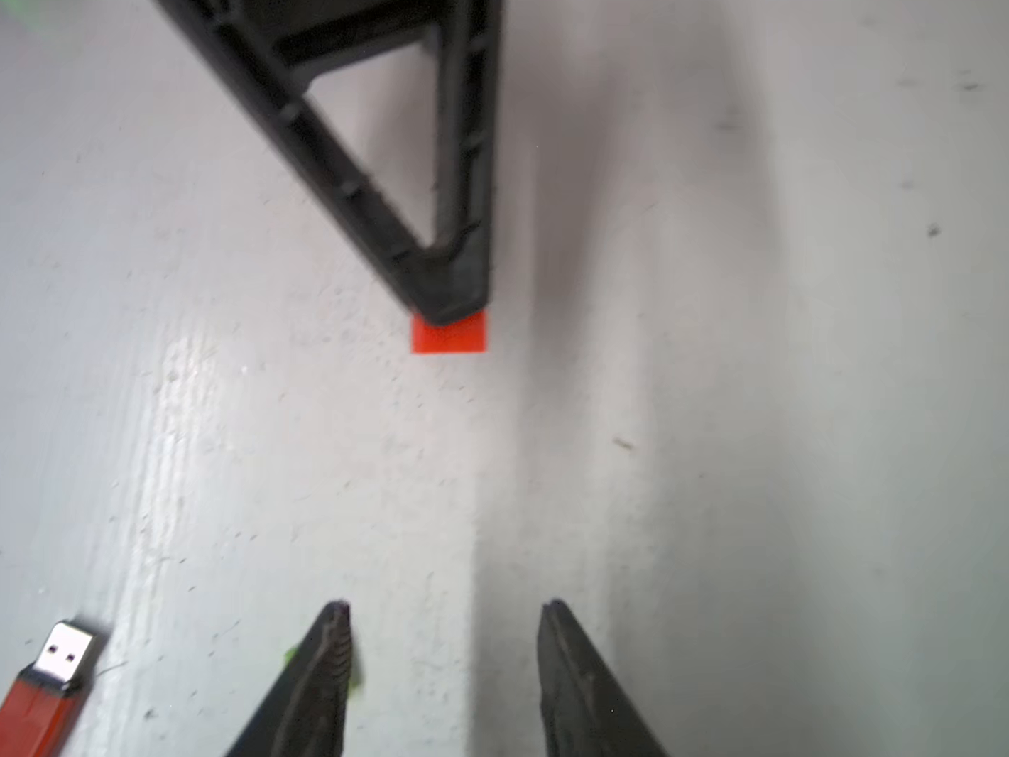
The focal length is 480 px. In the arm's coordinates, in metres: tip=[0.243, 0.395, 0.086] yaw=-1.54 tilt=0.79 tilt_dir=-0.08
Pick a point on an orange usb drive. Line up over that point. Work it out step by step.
Orange usb drive: pixel (33, 694)
Spot straight below the gripper: (420, 585)
Offset right in the picture ≈ -0.112 m
Offset up in the picture ≈ -0.027 m
Picture right, in the arm's axes = (cos(yaw), sin(yaw)) = (cos(-1.54), sin(-1.54)) = (0.031, -1.000)
Picture up, in the arm's axes = (-sin(yaw), cos(yaw)) = (1.000, 0.031)
Move = offset right × picture right + offset up × picture up = -0.112 × (0.031, -1.000) + (-0.027) × (1.000, 0.031) = (-0.030, 0.111) m
New position = tip + move = (0.243, 0.395) + (-0.030, 0.111) = (0.213, 0.506) m
Length of the move = √((-0.030)² + 0.111²) = 0.115 m
Lined up to begin with (within 0.02 m)? 0.115 ≥ 0.02, so no
